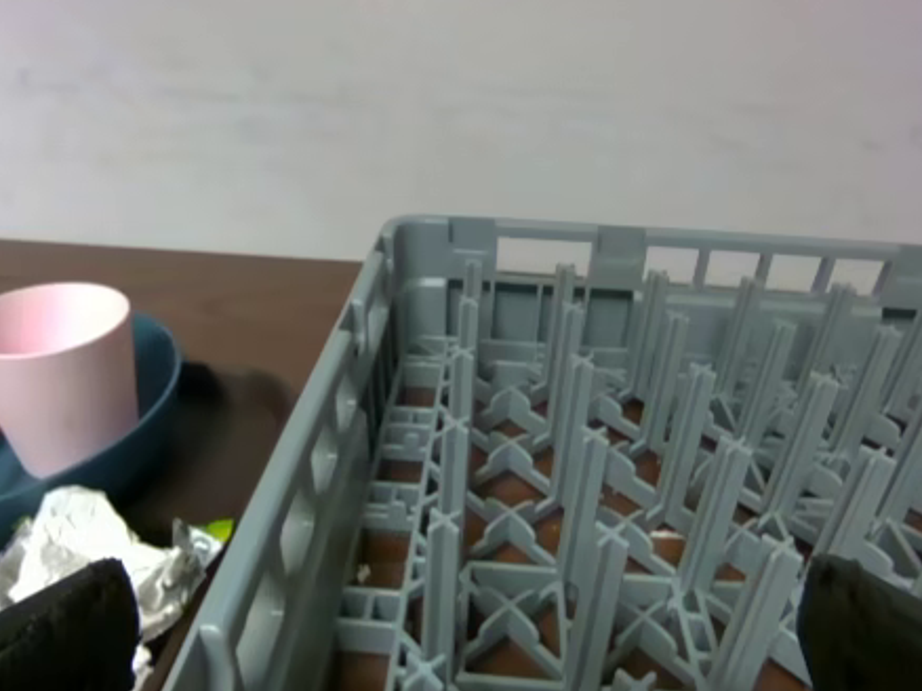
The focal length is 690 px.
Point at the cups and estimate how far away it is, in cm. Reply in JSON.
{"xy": [47, 369], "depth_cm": 29.7}
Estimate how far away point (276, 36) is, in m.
0.520
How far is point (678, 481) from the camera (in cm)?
33.2
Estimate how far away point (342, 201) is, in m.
0.580
